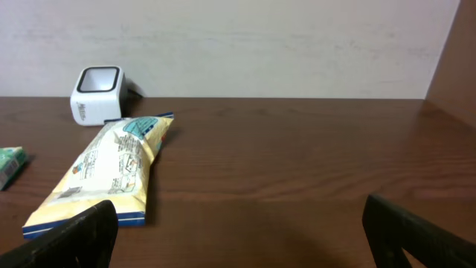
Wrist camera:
Input: If you nudge a selection box from the white printed packet seen at 106,175 to the green packet seen at 12,155 on this image using arrow keys, do you press right or left?
Output: left
Input: Which way would a fan aimed from the white printed packet seen at 106,175 at the green packet seen at 12,155 push the air, right or left as seen by the camera?
Output: left
